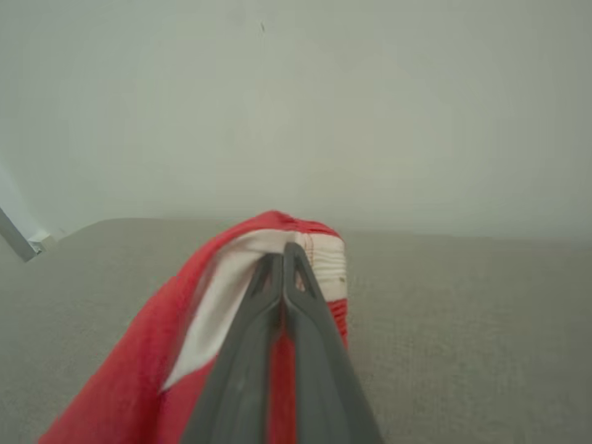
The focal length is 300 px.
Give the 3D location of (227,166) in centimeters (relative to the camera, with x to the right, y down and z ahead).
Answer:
(-13.3, -10.8, 59.3)

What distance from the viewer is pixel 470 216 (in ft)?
1.53

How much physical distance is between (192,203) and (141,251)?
0.23 metres

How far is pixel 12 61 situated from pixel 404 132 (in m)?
0.86

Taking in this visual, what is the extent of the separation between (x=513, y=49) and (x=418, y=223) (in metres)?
0.26

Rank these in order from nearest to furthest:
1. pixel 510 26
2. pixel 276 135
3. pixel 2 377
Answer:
pixel 2 377 → pixel 510 26 → pixel 276 135

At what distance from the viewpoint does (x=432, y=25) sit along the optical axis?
14.78 inches

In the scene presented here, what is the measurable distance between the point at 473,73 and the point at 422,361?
1.170ft

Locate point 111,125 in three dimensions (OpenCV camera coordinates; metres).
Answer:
(-0.393, -0.206, 0.654)

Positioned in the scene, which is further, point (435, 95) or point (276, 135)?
point (276, 135)

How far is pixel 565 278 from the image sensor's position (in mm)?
249

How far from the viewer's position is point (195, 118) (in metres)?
0.57

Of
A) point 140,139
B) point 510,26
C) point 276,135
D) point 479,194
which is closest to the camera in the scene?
point 510,26

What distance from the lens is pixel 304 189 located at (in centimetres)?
55.4

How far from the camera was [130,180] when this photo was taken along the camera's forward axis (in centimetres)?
72.1

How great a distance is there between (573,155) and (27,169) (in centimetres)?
123.1

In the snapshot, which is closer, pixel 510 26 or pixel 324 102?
pixel 510 26

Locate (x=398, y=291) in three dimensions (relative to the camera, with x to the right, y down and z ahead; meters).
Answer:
(0.095, 0.064, 0.274)

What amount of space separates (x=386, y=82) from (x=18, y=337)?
571mm

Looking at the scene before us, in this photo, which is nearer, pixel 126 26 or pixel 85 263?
pixel 85 263

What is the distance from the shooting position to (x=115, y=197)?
2.542 feet

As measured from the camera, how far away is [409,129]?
0.44 m

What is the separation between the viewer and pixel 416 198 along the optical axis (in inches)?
19.17
